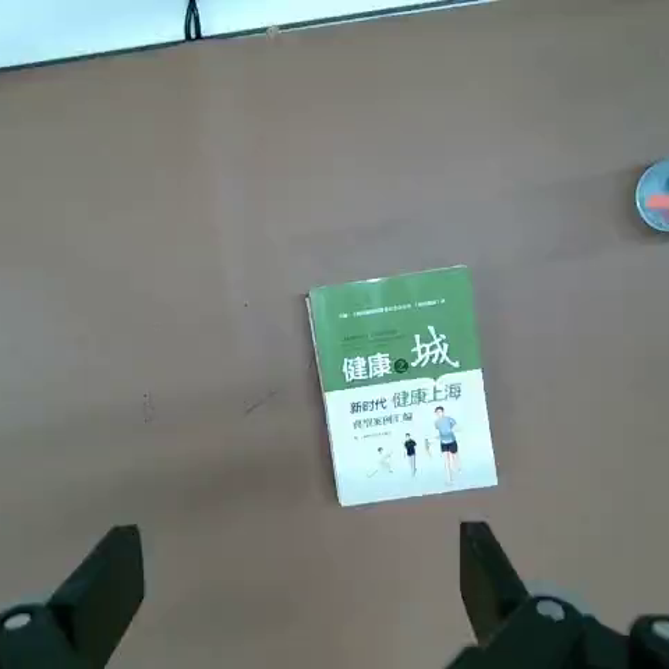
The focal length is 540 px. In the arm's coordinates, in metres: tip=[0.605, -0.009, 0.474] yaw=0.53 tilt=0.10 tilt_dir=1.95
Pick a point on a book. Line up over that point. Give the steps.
Book: at (396, 340)
Going straight down, the gripper lands at: (322, 382)
Gap right in the image ≈ 0.080 m
Gap up in the image ≈ 0.044 m
Image right, in the arm's axes = (cos(yaw), sin(yaw)) = (cos(0.53), sin(0.53)) = (0.863, 0.506)
Image up, in the arm's axes = (-sin(yaw), cos(yaw)) = (-0.506, 0.863)
Move = gap right · image right + gap up · image up = 0.080 · (0.863, 0.506) + 0.044 · (-0.506, 0.863) = (0.047, 0.078) m
Goal = tip + move = (0.605, -0.009) + (0.047, 0.078) = (0.652, 0.069) m
Distance to move = √(0.047² + 0.078²) = 0.091 m
Already lined up (within 0.02 m)? 0.091 ≥ 0.02, so no
